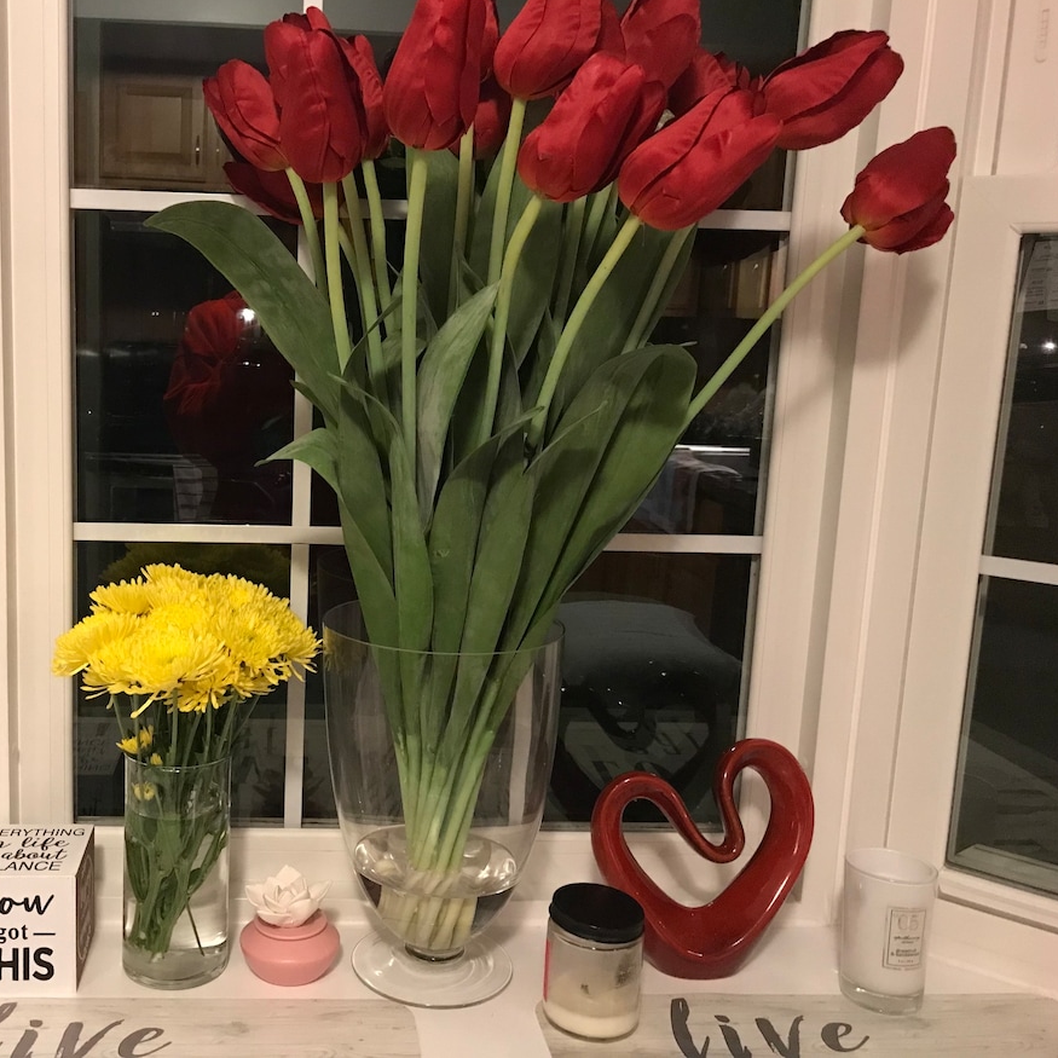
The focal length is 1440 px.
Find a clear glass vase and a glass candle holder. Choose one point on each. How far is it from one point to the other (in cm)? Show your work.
Clear glass vase: at (435, 799), depth ≈ 95.5 cm
Glass candle holder: at (885, 929), depth ≈ 98.8 cm
Gap across the image ≈ 32.6 cm
Depth gap = 98.8 - 95.5 = 3.3 cm
Distance = √(gap across the image² + depth gap²) = √(32.6² + 3.3²) = 32.8 cm
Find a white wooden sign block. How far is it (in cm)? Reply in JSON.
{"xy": [21, 911], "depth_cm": 97.0}
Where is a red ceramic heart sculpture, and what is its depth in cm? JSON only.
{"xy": [745, 894], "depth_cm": 104.8}
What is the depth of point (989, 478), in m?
1.037
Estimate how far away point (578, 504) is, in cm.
93.4
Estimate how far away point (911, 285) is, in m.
1.038
